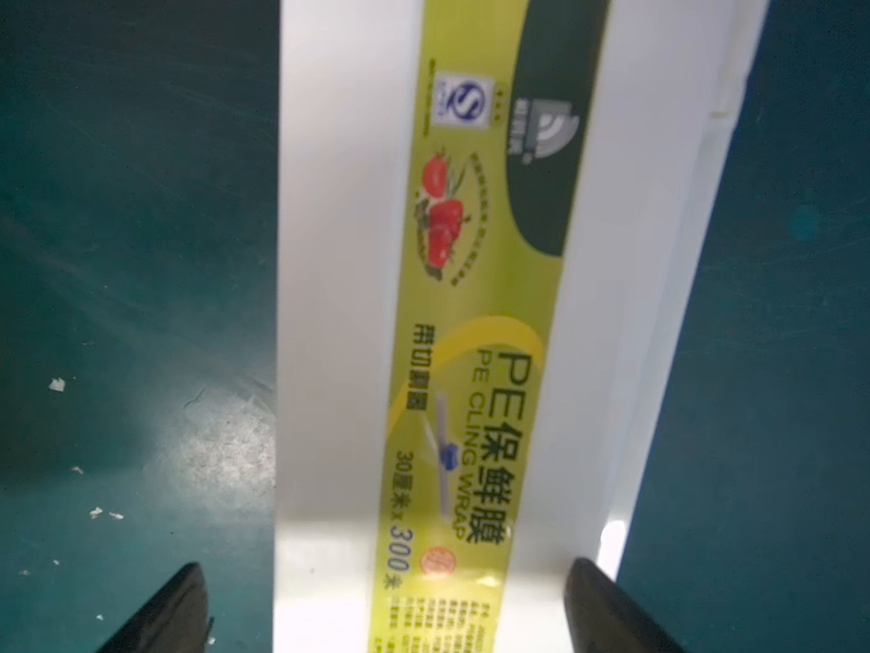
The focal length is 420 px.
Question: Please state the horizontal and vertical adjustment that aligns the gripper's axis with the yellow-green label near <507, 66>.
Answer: The gripper should go 2.2cm right and 9.8cm up.

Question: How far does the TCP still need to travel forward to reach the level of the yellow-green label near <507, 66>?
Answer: I'd say 2.4cm.

